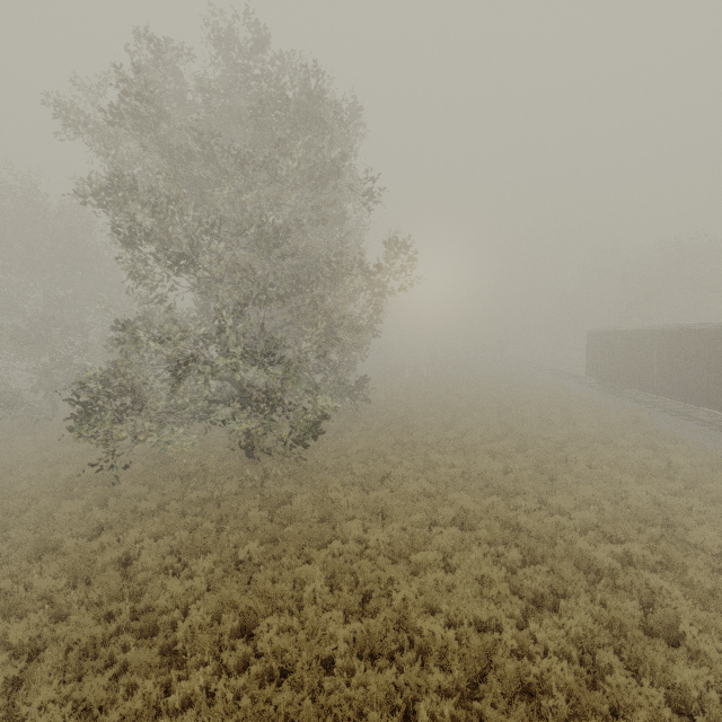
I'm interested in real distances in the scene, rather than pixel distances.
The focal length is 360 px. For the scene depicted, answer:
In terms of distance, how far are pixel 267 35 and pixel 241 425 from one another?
13131 millimetres

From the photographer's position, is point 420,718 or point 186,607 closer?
point 420,718

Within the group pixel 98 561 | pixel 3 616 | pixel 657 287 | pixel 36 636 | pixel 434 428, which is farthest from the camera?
pixel 657 287

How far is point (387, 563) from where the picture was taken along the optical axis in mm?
8289

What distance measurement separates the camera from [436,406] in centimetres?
2569

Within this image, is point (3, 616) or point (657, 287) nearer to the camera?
point (3, 616)

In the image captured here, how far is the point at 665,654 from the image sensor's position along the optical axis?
5.56m

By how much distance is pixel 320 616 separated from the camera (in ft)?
23.8

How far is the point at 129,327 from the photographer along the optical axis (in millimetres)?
9336

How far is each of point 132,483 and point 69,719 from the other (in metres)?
9.57

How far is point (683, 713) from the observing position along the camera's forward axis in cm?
528

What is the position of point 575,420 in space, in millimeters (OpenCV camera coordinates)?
(12576, 3466, 21125)

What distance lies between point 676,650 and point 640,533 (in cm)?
429

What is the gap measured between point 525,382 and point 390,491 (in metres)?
26.5

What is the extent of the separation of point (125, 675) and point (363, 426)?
620 inches

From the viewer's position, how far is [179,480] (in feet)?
43.2

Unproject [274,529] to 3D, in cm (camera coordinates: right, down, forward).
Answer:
(-243, 476, 1018)

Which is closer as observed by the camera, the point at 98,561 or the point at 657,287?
the point at 98,561

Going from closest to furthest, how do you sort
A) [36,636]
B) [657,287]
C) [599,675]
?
[599,675]
[36,636]
[657,287]

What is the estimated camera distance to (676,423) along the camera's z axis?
18.8 meters

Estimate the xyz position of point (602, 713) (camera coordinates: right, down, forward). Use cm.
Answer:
(342, 499, 511)

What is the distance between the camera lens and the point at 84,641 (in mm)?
6230
